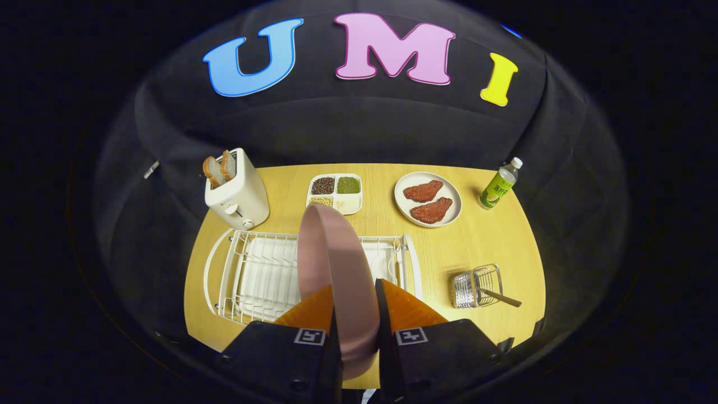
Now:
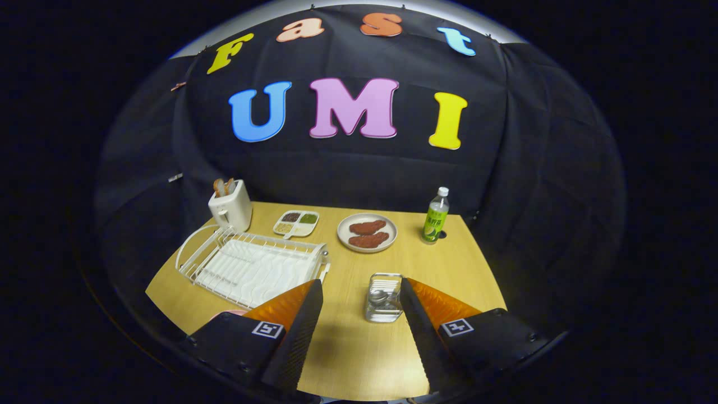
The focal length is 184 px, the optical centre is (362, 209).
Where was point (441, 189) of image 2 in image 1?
[515, 160]
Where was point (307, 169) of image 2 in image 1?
[331, 119]
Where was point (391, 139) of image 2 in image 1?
[444, 87]
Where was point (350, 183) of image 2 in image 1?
[389, 134]
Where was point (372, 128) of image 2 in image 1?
[423, 72]
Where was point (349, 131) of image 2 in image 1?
[393, 73]
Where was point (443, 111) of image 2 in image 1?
[497, 70]
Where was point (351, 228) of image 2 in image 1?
[407, 194]
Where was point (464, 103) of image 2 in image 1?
[515, 68]
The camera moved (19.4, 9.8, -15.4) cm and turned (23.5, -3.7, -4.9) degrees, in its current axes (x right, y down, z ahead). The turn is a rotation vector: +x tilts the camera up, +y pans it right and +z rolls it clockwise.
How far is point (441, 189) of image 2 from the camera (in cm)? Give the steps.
In image 1: (515, 160)
Lens distortion: too large to triangulate
Depth by eye ≈ 49.5 cm
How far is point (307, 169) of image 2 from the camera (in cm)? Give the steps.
In image 1: (331, 119)
Lens distortion: too large to triangulate
Depth by eye ≈ 74.4 cm
